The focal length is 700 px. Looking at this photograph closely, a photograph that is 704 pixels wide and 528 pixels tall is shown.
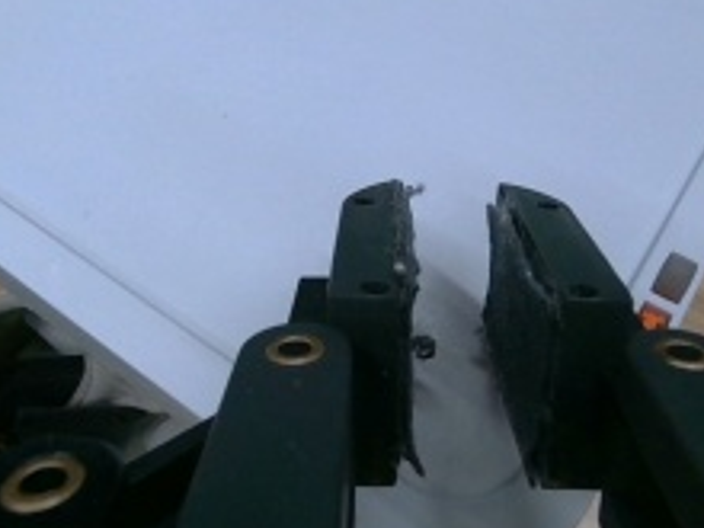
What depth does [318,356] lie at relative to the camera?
6.9 cm

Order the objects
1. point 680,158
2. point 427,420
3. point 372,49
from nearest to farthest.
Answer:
1. point 427,420
2. point 680,158
3. point 372,49

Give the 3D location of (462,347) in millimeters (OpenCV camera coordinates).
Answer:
(16, 12, 99)

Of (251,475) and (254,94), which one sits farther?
(254,94)

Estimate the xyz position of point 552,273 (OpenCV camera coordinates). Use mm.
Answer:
(22, 1, 76)

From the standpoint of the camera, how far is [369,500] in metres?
0.10

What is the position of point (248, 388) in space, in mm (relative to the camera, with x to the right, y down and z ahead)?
(-9, 11, 65)

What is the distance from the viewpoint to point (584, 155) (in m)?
0.14

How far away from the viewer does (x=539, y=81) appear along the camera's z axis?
151 mm

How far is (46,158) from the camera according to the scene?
0.14 meters

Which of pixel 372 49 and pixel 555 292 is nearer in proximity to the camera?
pixel 555 292

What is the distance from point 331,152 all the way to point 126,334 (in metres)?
0.05

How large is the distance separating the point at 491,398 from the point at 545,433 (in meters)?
0.02

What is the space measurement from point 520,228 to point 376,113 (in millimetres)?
67

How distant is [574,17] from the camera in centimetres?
16.3

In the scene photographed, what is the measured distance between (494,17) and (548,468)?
121mm

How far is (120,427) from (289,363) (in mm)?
152

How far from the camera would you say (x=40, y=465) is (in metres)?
0.06

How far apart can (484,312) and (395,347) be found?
3.1 centimetres

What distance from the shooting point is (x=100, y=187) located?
13.8 centimetres

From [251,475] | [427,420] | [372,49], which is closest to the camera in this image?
[251,475]

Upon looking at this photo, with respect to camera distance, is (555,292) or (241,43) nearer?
(555,292)

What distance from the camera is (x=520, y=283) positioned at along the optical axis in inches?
3.30
